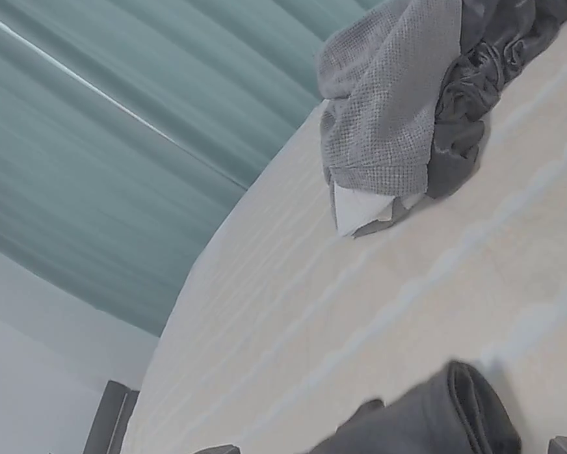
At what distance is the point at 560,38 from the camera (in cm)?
21.5

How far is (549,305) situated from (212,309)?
0.684 metres

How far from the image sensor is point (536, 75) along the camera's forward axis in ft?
0.715

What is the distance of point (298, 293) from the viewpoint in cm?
36.8

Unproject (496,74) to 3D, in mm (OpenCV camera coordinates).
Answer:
(173, -140, 244)

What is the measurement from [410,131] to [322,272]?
17.3 centimetres

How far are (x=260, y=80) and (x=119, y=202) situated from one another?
3.504ft

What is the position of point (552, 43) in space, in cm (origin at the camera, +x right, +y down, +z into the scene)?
(22.2, -17.8, 22.2)

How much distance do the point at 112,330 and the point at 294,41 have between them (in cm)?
238.0

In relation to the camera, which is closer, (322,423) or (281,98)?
(322,423)

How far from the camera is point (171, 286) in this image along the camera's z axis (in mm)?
2314

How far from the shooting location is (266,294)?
0.467 meters

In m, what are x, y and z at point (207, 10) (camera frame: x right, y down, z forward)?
(-0.360, -0.905, 1.362)

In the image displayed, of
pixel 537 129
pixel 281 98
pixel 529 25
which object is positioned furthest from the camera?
pixel 281 98

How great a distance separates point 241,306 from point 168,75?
1.378m

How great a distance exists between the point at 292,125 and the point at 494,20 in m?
1.393

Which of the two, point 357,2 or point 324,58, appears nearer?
point 324,58

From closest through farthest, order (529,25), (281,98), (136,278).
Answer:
1. (529,25)
2. (281,98)
3. (136,278)

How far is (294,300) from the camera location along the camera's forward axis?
0.367 metres

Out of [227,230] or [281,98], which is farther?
[281,98]

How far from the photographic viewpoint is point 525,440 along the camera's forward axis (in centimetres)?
9.1

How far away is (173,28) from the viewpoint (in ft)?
4.655

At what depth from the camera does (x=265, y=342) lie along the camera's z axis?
37.6 centimetres
